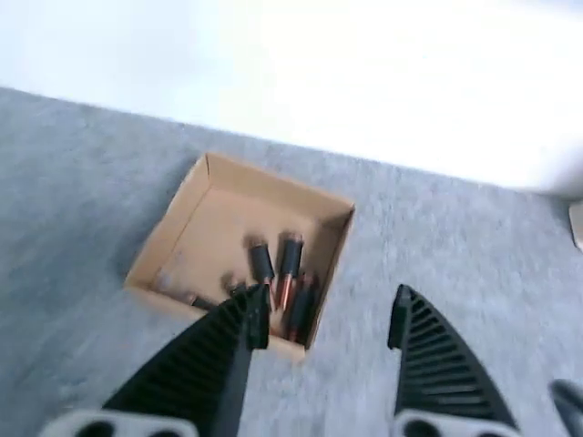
How far back from the lens is the spot at pixel [92, 201]?
16.1 inches

Now find how far the spot at pixel [129, 309] is from the box at pixel [219, 223].
4.5 inches

need distance the spot at pixel [92, 201] to the spot at pixel [491, 50]
15.6 inches

What distance separates the box at pixel [219, 223] from the camera?
16.2 inches

Give me the depth of the spot at pixel [298, 133].
18.6 inches

